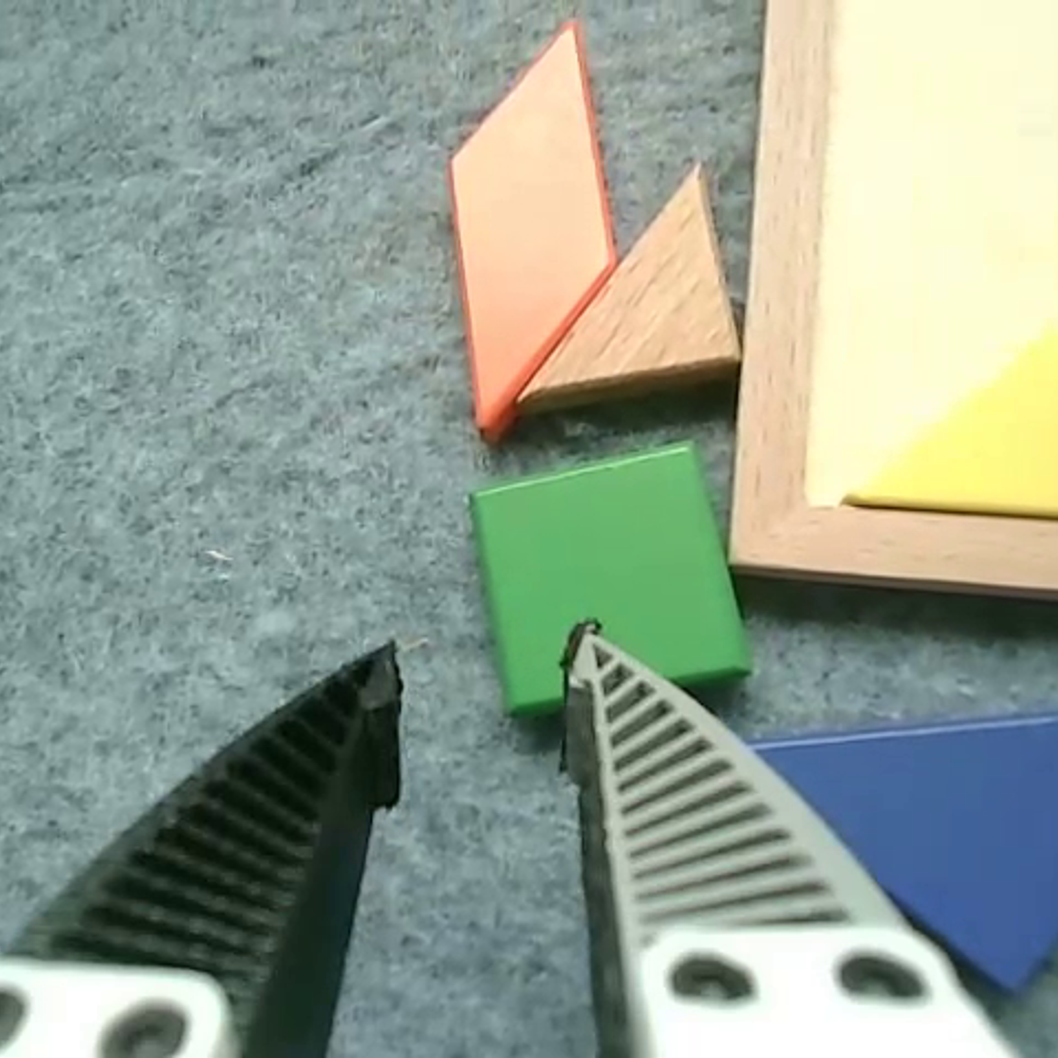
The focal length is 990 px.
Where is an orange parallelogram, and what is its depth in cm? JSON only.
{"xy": [532, 221], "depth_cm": 16.1}
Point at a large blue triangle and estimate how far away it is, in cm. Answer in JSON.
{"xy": [962, 805], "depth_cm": 12.8}
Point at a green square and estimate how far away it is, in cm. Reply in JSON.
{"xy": [609, 574], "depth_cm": 14.5}
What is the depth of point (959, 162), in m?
0.154
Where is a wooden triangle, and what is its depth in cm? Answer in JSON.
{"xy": [653, 309], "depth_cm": 15.3}
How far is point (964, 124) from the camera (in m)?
0.155
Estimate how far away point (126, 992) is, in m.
0.071
